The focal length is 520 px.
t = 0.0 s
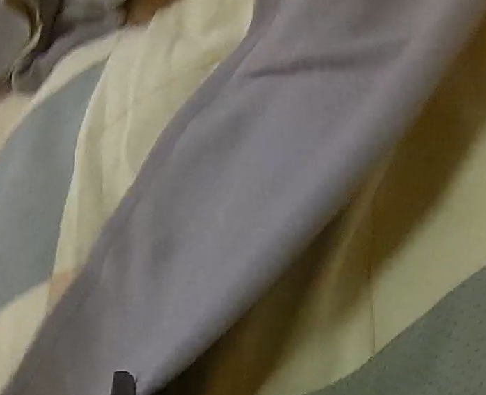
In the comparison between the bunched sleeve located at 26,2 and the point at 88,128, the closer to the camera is the point at 88,128.
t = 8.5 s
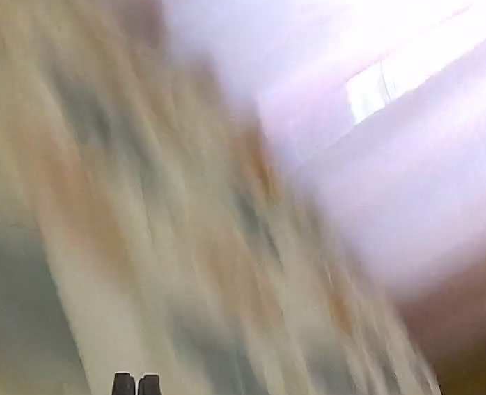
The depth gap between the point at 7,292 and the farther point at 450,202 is 1.320 m.
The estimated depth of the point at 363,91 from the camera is 1.429 m.
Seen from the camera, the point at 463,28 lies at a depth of 1.318 m.
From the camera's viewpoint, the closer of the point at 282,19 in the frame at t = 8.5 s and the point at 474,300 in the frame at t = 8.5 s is the point at 282,19 in the frame at t = 8.5 s.
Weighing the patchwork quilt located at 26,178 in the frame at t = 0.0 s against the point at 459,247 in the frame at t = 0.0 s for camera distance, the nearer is the point at 459,247 in the frame at t = 0.0 s.
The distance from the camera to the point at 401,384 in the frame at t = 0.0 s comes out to 0.136 m.
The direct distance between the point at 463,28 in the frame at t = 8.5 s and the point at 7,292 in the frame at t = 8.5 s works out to 1.407 m.
